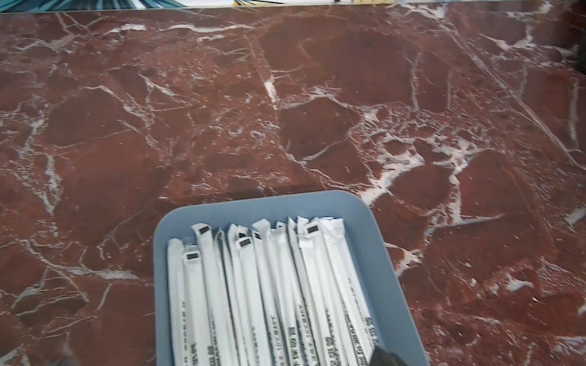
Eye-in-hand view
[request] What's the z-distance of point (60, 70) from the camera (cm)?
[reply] approximately 38.7 cm
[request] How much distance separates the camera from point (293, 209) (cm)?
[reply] approximately 33.0 cm
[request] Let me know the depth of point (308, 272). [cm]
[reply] approximately 31.4 cm
